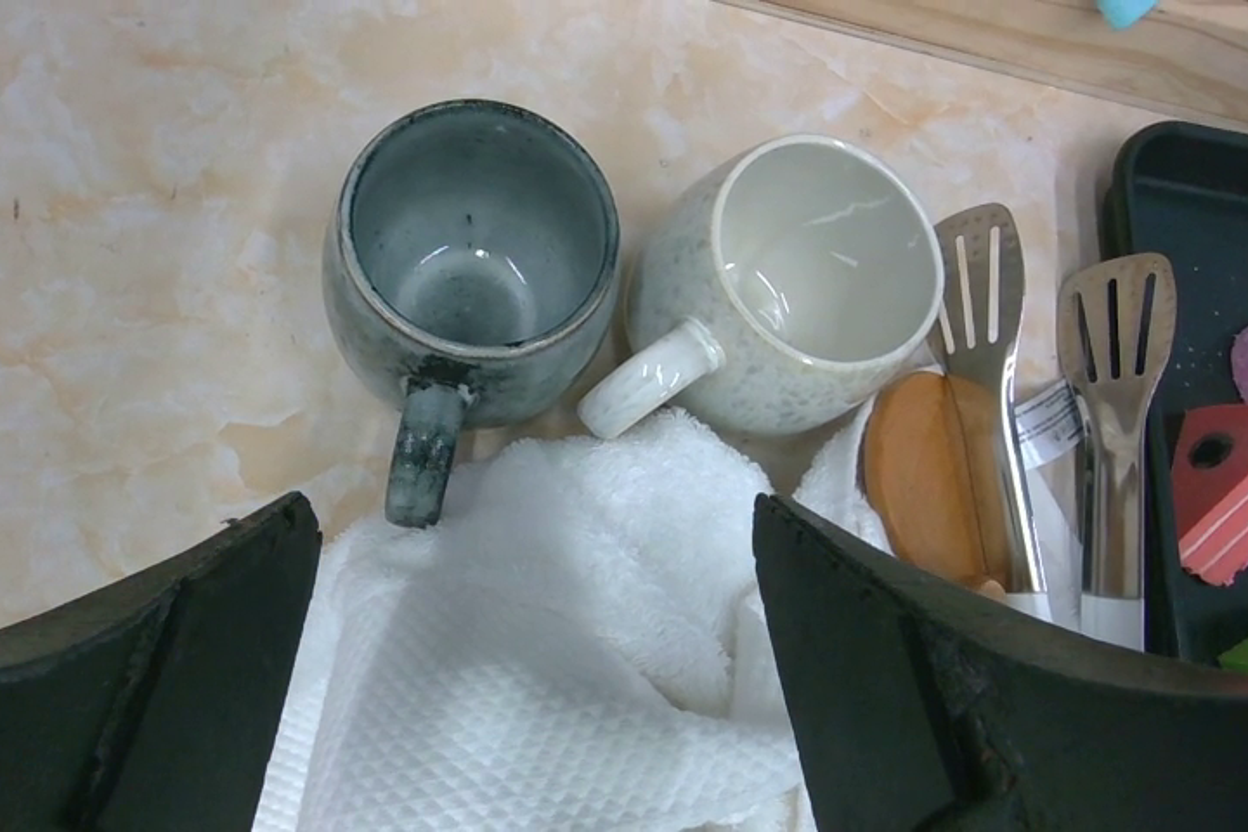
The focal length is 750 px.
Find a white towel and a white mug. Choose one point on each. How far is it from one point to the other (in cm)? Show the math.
White towel: at (550, 659), depth ≈ 18.1 cm
White mug: at (801, 278), depth ≈ 28.8 cm
Difference in the image plane ≈ 15.0 cm
Depth difference = 28.8 − 18.1 = 10.7 cm
Straight-line distance = √(difference in the image plane² + depth difference²) = √(15.0² + 10.7²) = 18.4 cm
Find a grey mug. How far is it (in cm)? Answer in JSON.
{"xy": [472, 260], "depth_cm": 29.1}
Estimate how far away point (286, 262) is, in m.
0.289
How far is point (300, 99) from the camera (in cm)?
30.5
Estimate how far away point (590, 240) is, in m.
0.235
